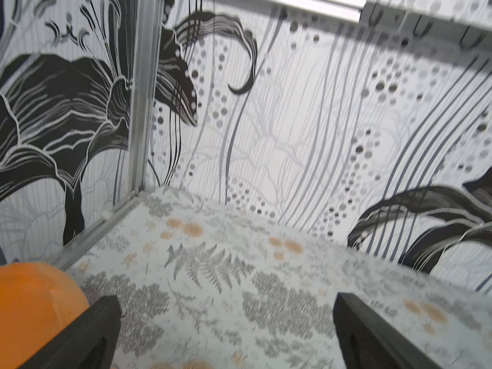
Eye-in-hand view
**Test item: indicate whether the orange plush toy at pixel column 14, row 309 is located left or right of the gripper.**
left

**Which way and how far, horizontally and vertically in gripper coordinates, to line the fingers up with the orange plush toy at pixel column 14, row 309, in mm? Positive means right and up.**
[-168, -88]

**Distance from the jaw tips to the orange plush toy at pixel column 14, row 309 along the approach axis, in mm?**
58

